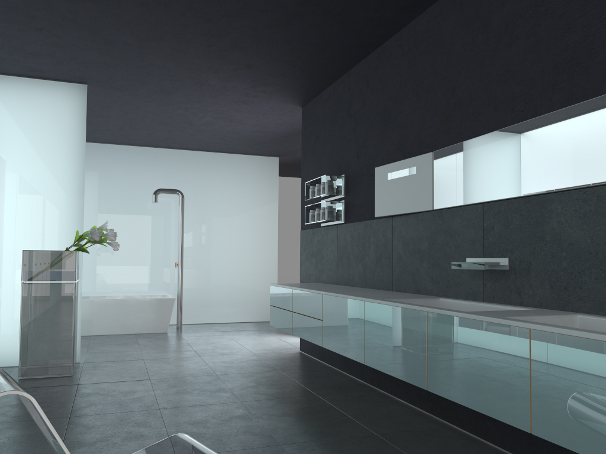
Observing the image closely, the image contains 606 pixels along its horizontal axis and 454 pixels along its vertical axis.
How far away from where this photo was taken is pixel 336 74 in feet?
22.1

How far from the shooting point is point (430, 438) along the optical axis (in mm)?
4143

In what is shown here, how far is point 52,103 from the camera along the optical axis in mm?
6996

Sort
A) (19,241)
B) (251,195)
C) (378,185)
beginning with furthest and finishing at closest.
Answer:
(251,195), (19,241), (378,185)

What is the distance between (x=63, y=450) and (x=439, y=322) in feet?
7.48

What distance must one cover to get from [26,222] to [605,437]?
22.3 feet

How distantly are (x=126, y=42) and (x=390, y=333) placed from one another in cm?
430

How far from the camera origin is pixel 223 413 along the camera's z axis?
4.77 metres

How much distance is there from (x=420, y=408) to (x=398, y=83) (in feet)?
10.7

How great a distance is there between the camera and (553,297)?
136 inches

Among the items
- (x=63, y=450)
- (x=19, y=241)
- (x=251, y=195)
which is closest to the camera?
(x=63, y=450)

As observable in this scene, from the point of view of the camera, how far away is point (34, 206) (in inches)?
271

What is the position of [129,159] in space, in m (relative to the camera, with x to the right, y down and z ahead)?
(-3.63, -1.66, 10.98)

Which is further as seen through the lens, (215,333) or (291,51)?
(215,333)

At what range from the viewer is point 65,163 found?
7.03 meters

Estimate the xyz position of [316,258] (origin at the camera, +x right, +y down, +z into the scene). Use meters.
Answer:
(0.20, 0.29, 7.44)

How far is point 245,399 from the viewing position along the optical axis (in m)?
5.26

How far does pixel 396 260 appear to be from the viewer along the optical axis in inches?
211

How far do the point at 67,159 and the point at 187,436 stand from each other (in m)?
5.13

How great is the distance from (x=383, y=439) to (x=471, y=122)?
105 inches

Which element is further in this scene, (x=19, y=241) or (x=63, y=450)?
(x=19, y=241)

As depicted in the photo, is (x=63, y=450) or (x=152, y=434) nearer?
(x=63, y=450)

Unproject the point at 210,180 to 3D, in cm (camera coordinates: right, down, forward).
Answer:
(-204, -129, 1155)
